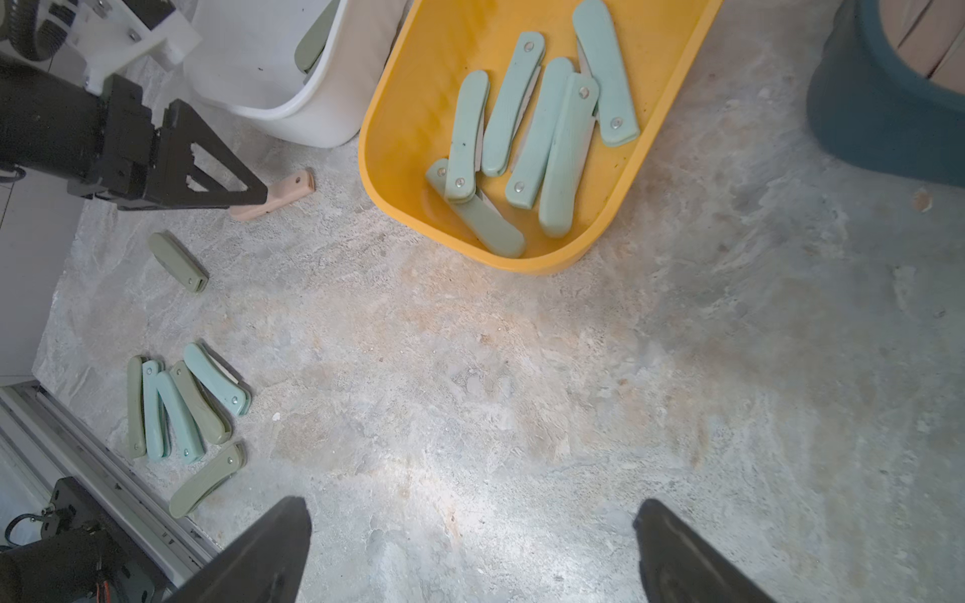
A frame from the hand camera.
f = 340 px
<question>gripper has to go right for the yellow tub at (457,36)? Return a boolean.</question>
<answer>False</answer>
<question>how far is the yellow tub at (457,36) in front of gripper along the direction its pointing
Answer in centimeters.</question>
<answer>24.2cm</answer>
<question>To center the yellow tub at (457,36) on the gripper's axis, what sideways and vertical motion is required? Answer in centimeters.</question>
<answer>Left by 1.1cm, up by 14.9cm</answer>
